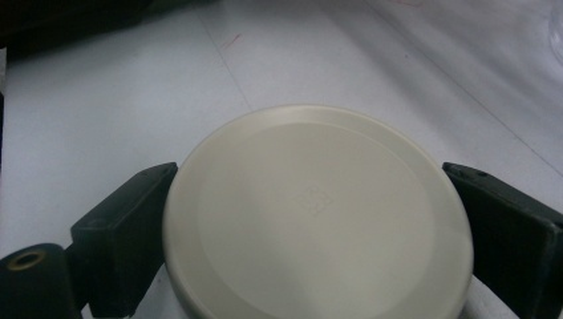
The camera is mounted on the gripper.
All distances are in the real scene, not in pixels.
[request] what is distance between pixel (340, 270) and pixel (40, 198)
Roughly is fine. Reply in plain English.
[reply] distance from pixel (340, 270) to pixel (40, 198) is roughly 12 centimeters
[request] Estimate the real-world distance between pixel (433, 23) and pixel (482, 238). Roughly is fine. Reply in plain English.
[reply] The straight-line distance between pixel (433, 23) and pixel (482, 238) is 13 centimeters.
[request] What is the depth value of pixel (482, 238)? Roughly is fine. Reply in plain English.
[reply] Pixel (482, 238) sits 8 centimeters from the camera.
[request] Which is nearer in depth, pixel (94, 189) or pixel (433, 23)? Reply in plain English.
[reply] Comparing pixel (94, 189) with pixel (433, 23), the nearer to the camera is pixel (94, 189).
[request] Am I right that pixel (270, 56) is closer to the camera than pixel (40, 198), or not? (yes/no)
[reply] no
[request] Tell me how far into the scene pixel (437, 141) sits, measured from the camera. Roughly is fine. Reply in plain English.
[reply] From where the picture was taken, pixel (437, 141) is about 12 centimeters away.
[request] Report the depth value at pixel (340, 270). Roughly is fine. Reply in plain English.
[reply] Pixel (340, 270) appears at a camera distance of 6 centimeters.
